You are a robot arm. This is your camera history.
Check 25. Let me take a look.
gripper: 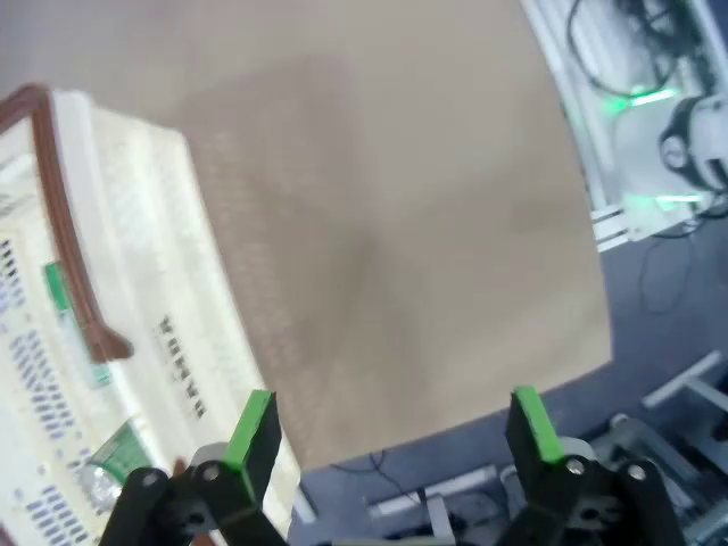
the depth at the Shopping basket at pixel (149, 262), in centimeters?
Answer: 24.7 cm
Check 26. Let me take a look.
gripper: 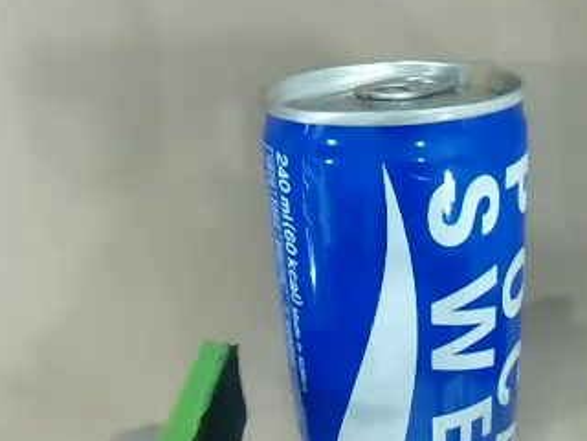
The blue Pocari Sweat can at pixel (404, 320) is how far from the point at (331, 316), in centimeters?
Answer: 1.3 cm
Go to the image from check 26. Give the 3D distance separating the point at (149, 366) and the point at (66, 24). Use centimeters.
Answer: 10.2 cm
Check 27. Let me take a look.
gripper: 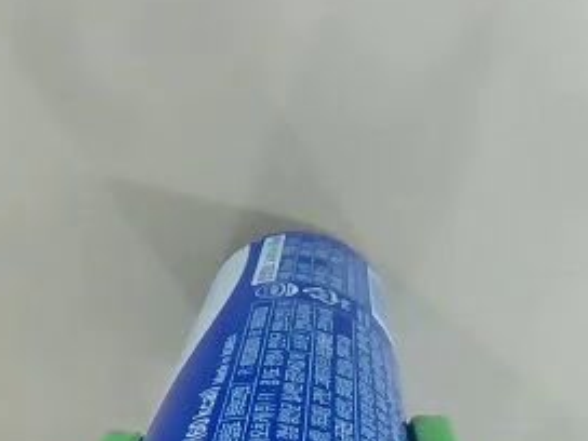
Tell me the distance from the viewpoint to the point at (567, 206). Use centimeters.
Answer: 21.6 cm
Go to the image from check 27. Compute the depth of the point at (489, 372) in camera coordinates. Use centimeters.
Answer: 23.1 cm
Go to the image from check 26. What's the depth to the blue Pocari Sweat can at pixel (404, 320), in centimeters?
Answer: 11.6 cm
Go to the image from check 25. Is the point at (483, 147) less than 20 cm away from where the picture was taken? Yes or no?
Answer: no
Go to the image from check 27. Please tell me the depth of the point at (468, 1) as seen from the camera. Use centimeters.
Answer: 20.1 cm
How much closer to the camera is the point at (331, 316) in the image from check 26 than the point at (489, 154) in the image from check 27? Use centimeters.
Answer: 9.2 cm
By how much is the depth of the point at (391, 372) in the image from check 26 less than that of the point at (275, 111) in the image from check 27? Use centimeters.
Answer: 8.9 cm
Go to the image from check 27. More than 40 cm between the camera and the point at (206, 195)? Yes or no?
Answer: no
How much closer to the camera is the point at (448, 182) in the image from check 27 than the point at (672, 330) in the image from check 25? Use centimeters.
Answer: 113.6 cm
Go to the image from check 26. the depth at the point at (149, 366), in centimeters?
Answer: 19.8 cm
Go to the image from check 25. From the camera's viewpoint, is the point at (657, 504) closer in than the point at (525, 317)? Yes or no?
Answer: yes
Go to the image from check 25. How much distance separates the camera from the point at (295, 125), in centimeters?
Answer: 34.7 cm
